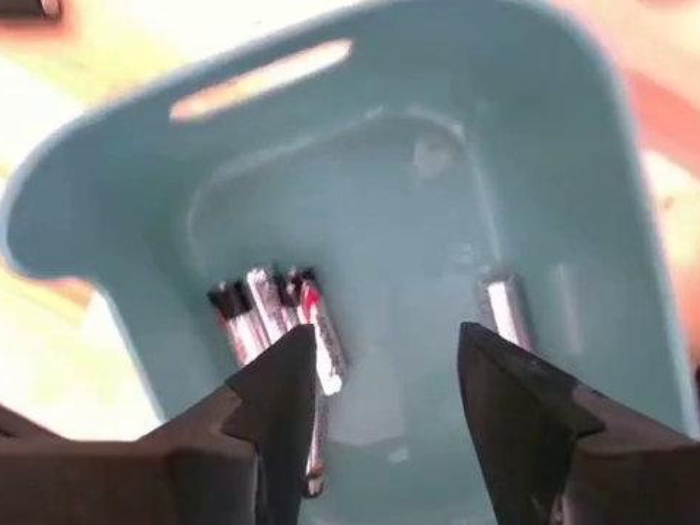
Operator: How much larger is the depth of the surface at 401,376 than that of the surface at 274,91 (centimeters)?
Robot: About 2.8 cm
Operator: How much larger is the depth of the surface at 318,75 than that of the surface at 493,439 (centimeters)?
Robot: About 8.6 cm
Operator: How much larger is the depth of the surface at 133,379 than that of the surface at 473,334 (centimeters)?
Robot: About 10.8 cm
Operator: Let me know the depth of the surface at 454,271. Report lengths in centimeters.
Robot: About 19.0 cm
Operator: Compute the norm of the vector from the surface at 401,376 to the surface at 454,271. Report lengths in centimeters.
Robot: About 5.0 cm
